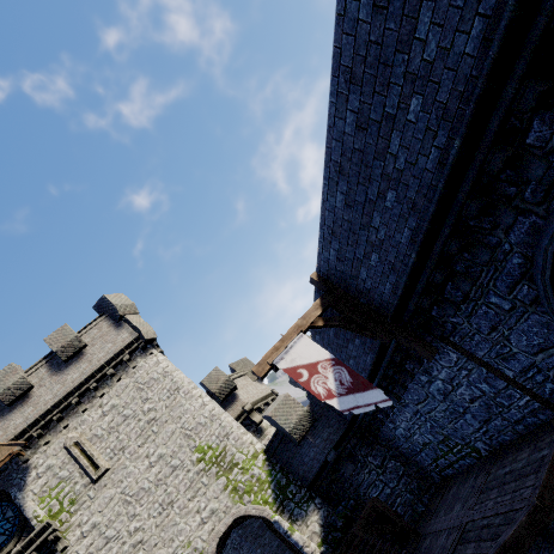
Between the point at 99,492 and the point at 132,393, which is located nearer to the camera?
the point at 99,492

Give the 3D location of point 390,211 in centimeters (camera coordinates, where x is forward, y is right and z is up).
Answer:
(771, 235, 134)

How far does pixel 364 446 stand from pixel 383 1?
16.9 m

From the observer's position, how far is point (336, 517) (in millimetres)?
16125

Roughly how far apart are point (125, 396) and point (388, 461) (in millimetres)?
13357

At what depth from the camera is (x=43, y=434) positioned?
1901cm

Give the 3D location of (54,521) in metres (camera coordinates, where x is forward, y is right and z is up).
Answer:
(16.89, -9.43, -10.44)

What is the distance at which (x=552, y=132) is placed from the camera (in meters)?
5.30

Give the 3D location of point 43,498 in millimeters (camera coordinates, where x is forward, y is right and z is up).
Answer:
(17474, -10198, -9769)

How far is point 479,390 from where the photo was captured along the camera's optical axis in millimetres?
10125

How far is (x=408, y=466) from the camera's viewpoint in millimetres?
16685

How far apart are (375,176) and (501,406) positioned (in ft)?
23.8

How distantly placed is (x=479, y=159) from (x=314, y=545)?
1638 cm

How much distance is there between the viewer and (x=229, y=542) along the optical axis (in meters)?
30.9

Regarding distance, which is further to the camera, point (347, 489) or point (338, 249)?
point (347, 489)

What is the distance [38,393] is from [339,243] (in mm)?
18324

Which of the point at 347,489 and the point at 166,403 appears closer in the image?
the point at 347,489

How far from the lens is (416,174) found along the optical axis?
22.1ft

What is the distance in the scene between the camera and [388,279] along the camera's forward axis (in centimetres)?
911

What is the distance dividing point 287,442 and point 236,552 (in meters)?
19.5

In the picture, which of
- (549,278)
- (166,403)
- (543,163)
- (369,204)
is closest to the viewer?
(543,163)

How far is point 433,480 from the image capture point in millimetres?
16249

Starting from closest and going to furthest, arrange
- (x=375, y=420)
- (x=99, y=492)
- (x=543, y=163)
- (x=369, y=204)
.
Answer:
(x=543, y=163)
(x=369, y=204)
(x=375, y=420)
(x=99, y=492)
